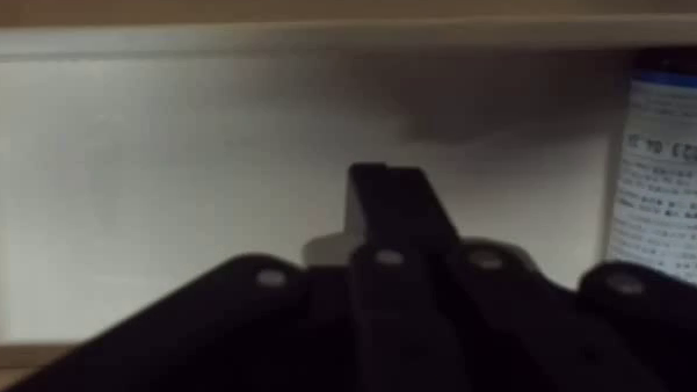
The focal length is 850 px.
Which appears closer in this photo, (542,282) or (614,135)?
(542,282)

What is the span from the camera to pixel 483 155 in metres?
0.22

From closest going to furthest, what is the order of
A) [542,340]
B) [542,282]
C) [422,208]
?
[542,340] → [542,282] → [422,208]

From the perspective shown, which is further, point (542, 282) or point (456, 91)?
point (456, 91)

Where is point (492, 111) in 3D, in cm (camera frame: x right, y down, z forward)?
(3.6, -2.2, 22.1)

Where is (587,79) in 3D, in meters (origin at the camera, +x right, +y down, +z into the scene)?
(0.059, -0.030, 0.222)

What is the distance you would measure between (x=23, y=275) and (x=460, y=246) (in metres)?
0.13

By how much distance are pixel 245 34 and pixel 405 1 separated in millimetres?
42

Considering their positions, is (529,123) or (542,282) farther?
(529,123)

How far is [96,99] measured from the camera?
0.670 feet

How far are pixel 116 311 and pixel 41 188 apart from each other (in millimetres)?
38

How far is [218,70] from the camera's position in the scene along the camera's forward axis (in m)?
0.21

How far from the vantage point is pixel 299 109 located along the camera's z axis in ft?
0.70

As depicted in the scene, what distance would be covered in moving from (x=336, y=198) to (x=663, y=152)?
3.08 inches

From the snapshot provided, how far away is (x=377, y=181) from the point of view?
0.16m

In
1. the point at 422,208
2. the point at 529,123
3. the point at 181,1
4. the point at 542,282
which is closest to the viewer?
the point at 542,282

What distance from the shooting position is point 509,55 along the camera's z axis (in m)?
0.22

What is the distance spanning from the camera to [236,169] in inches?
8.44

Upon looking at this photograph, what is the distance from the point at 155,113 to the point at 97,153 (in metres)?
0.02

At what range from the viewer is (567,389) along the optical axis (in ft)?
0.32

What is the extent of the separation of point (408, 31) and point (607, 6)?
0.175ft

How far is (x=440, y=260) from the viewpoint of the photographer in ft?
0.44

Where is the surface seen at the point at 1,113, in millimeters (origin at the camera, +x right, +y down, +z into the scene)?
(-86, -20, 202)
